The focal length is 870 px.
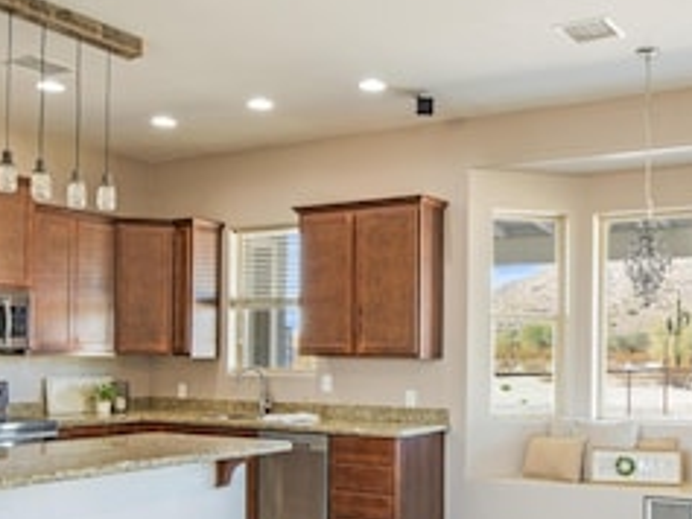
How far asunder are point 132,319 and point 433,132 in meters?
2.73

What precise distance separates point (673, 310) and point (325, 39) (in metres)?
2.93

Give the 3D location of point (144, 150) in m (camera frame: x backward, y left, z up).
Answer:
(-7.37, 1.54, 0.84)

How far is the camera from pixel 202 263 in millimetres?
7054

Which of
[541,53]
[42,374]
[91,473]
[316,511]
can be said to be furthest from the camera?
[42,374]

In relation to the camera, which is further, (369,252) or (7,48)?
(369,252)

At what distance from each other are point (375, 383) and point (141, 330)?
1.92 metres

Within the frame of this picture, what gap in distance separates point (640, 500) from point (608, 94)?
249 cm

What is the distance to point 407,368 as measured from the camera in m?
6.11

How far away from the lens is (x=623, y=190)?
5.90 meters

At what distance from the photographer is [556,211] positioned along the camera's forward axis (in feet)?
19.8

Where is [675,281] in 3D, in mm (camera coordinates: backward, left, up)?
(-5706, -2255, -147)

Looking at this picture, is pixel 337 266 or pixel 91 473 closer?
pixel 91 473

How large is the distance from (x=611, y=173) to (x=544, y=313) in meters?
1.08

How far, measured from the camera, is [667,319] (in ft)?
18.8

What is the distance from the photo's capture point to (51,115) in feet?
21.0

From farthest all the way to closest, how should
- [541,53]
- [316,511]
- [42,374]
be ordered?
[42,374]
[316,511]
[541,53]

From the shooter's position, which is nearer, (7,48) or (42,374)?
(7,48)

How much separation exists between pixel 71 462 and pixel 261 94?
2.71 meters

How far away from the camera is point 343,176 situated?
6.58 metres

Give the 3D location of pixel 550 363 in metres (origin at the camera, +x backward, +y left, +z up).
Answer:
(-6.01, -1.46, -0.74)

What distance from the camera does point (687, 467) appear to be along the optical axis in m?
5.35

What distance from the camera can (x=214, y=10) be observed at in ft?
14.2
